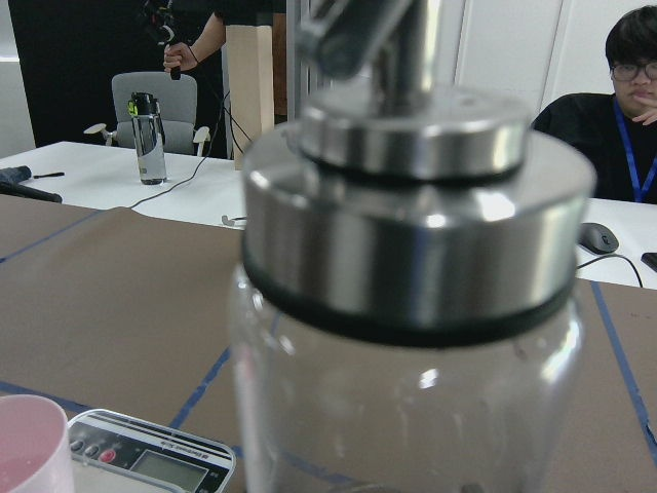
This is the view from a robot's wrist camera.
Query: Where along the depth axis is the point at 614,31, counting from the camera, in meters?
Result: 1.239
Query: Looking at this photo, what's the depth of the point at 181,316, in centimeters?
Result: 55.3
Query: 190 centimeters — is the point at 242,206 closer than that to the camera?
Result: yes
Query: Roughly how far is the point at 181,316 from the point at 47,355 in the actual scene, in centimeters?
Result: 13.8
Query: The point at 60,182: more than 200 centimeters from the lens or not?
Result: no
